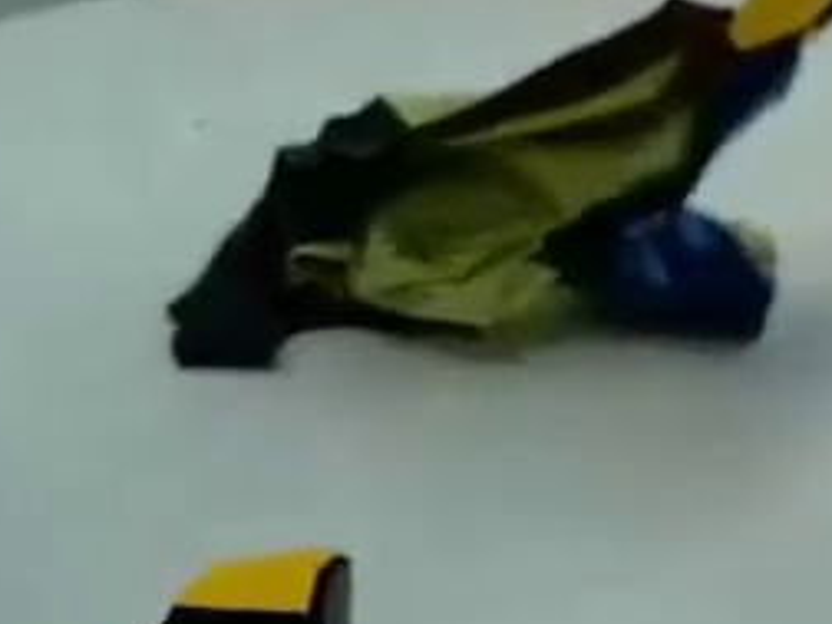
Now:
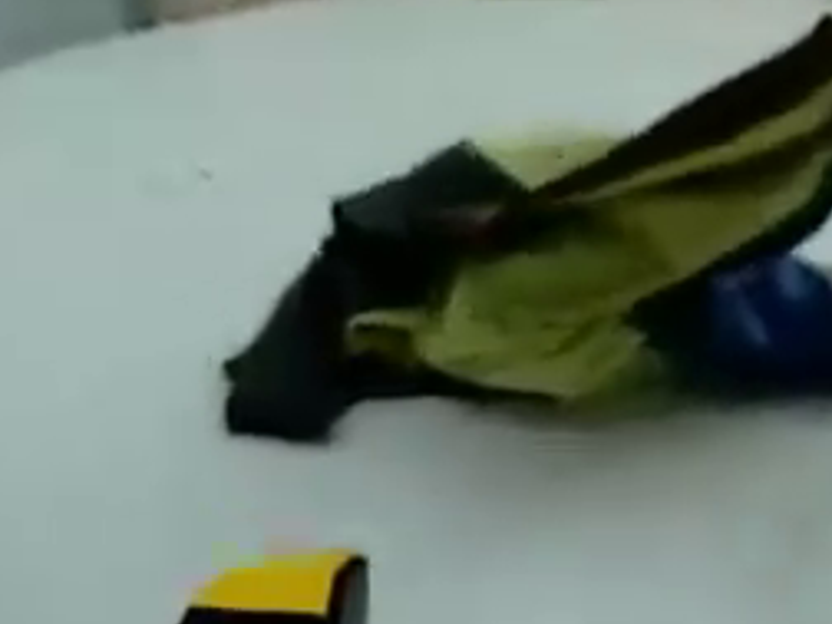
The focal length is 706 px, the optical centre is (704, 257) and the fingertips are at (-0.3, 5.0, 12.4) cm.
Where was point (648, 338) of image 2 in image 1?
[560, 275]
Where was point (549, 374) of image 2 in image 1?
[466, 305]
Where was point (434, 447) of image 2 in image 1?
[368, 376]
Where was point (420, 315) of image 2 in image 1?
[348, 248]
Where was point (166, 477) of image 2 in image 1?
[119, 410]
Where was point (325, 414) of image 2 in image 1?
[269, 342]
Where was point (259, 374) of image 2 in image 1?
[204, 311]
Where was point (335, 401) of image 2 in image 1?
[277, 330]
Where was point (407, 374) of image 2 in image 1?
[339, 305]
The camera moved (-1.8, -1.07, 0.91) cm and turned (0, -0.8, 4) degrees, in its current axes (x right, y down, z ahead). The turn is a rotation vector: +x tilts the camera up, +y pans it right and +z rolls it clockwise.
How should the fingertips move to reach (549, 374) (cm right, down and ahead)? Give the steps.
Match in image 1: (466, 305)
Lens distortion: too large to triangulate
Estimated depth: about 27.1 cm
Right of the camera: about -6.1 cm
Down from the camera: about 4.6 cm
From the fingertips = (right, down, depth) - fingertips = (-6.1, 4.6, 27.1) - (-0.3, 5.0, 12.4) = (-5.8, -0.4, 14.7) cm
Would closing now pinch that exact spot? no
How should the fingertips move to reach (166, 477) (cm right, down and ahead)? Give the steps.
Match in image 1: (119, 410)
Lens distortion: too large to triangulate
Estimated depth: about 20.4 cm
Right of the camera: about -20.8 cm
Down from the camera: about 8.5 cm
From the fingertips = (right, down, depth) - fingertips = (-20.8, 8.5, 20.4) - (-0.3, 5.0, 12.4) = (-20.5, 3.5, 8.0) cm
Would closing now pinch that exact spot? no
